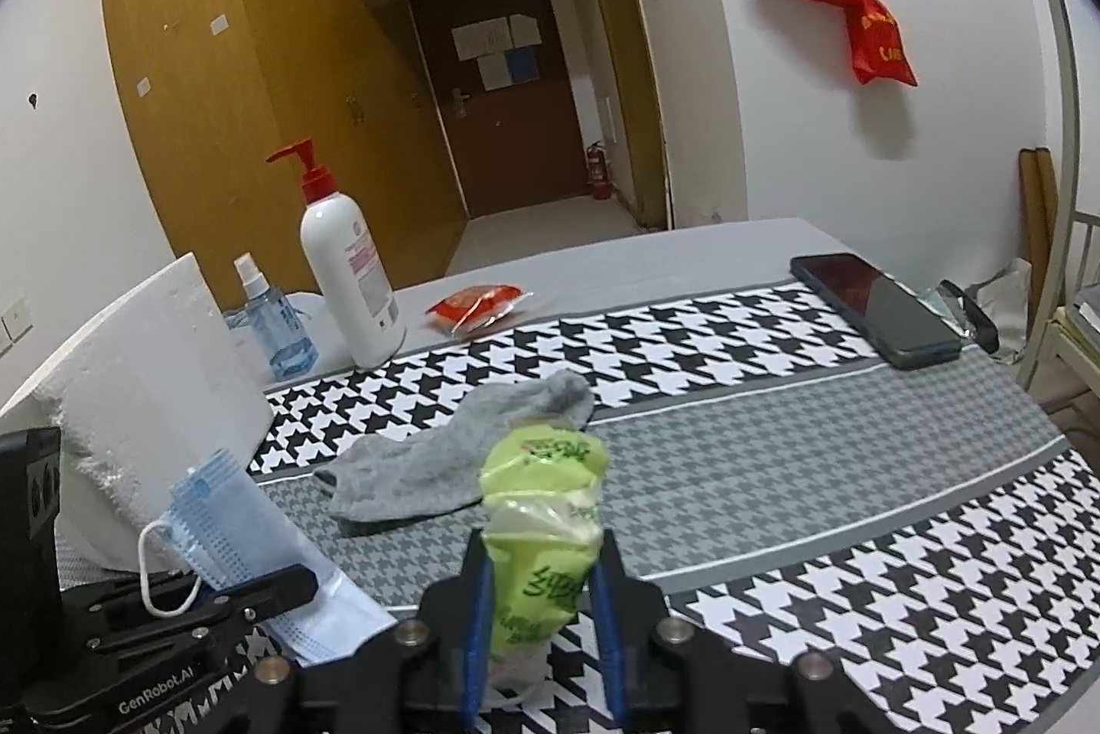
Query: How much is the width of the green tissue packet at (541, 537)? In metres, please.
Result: 0.029
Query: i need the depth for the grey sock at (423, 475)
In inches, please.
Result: 9.9
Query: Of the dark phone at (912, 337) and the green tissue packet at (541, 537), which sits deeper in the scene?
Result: dark phone
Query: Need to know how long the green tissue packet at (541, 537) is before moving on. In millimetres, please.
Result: 58
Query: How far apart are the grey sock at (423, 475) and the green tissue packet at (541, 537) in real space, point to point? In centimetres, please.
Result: 15.6
